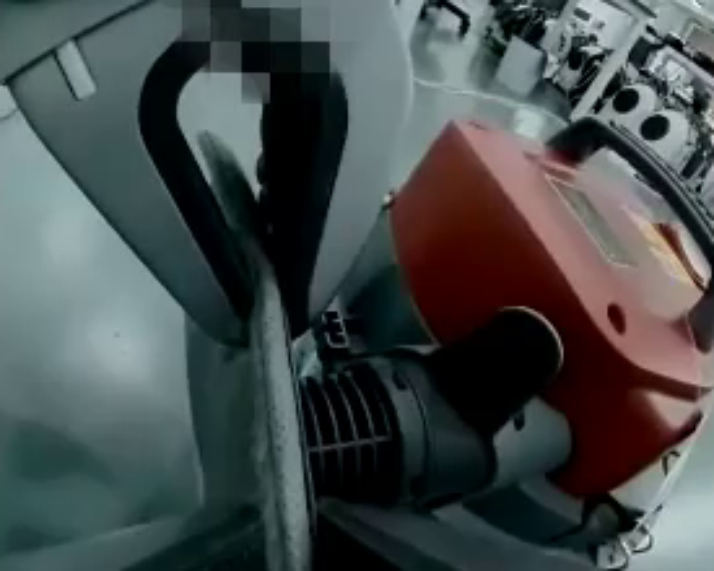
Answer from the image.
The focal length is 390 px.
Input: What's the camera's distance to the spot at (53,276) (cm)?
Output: Around 49.1 centimetres.
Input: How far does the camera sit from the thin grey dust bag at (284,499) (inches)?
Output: I'd estimate 3.6 inches.
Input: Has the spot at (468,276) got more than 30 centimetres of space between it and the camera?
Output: nope
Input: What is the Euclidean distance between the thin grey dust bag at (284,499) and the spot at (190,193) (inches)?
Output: Around 3.3 inches, point to point.
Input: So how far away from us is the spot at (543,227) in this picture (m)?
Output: Looks like 0.148 metres.
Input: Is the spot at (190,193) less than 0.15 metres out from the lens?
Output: yep
